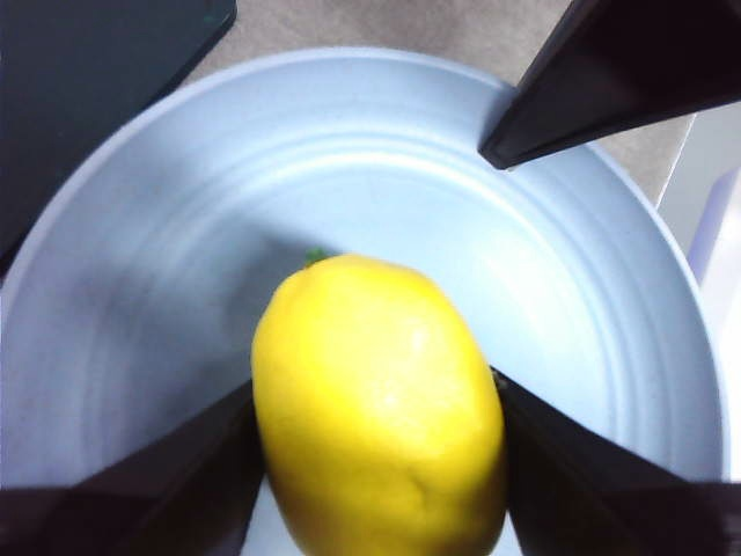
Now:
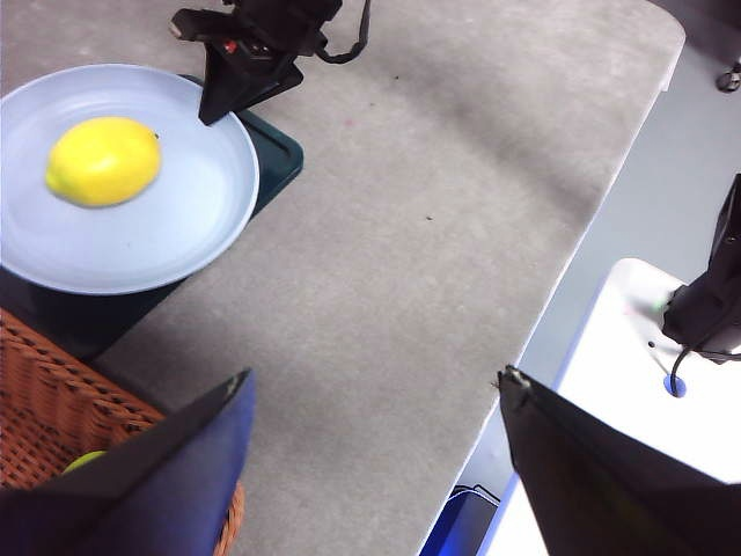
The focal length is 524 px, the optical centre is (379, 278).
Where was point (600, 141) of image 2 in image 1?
out of view
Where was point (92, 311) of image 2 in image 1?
out of view
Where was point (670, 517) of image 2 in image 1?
on the gripper
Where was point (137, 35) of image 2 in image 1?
out of view
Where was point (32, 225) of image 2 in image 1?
out of view
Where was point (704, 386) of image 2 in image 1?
out of view
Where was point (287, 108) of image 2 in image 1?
out of view
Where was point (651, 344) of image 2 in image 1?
out of view
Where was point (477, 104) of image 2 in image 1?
out of view
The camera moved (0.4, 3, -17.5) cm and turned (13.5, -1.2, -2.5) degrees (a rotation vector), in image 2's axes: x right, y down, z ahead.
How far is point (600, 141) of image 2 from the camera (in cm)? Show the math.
In image 1: out of view, so can't triangulate
Depth by eye ≈ 57.5 cm
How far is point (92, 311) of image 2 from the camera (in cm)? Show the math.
In image 1: out of view, so can't triangulate
Depth by eye ≈ 39.1 cm
